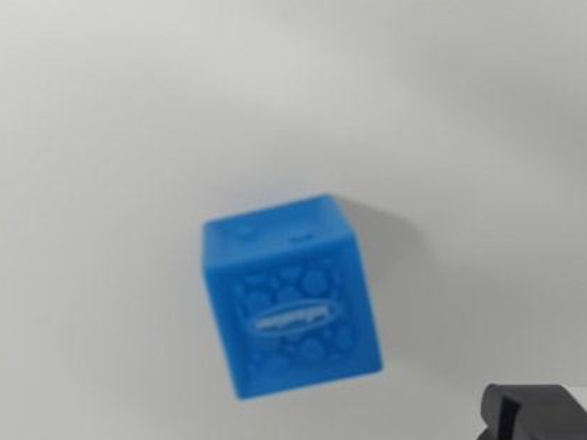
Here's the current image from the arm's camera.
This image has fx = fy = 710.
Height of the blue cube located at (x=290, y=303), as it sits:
52 millimeters
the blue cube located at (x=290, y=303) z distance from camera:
247 millimeters
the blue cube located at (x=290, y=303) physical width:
52 millimeters
